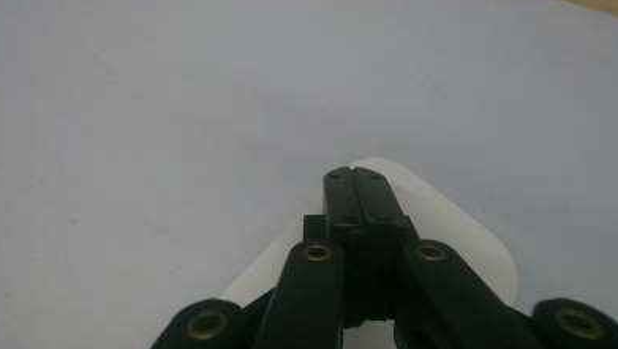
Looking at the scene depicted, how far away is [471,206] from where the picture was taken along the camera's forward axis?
147mm

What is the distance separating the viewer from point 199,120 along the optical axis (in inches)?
6.38

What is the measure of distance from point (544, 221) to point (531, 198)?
0.011m

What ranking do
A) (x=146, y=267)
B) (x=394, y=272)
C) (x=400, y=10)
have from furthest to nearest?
(x=400, y=10), (x=146, y=267), (x=394, y=272)

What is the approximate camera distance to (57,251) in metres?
0.136

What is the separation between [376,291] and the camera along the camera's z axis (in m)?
0.076

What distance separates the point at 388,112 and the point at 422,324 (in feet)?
0.395

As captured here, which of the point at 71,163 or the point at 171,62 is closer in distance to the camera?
the point at 71,163

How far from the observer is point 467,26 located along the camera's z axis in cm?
19.2

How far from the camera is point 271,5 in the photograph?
0.195m

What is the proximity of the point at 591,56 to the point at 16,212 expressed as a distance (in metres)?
0.292

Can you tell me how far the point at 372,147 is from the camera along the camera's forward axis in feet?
0.520

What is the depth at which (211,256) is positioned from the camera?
0.136 metres

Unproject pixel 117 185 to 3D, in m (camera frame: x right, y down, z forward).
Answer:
(-0.082, 0.005, 0.148)

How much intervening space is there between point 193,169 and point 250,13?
0.098 metres

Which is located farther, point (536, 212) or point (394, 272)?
point (536, 212)

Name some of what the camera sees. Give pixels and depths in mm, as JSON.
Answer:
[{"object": "power strip", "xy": [455, 229], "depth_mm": 108}]

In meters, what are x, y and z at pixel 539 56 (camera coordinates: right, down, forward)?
(0.126, -0.065, 0.185)
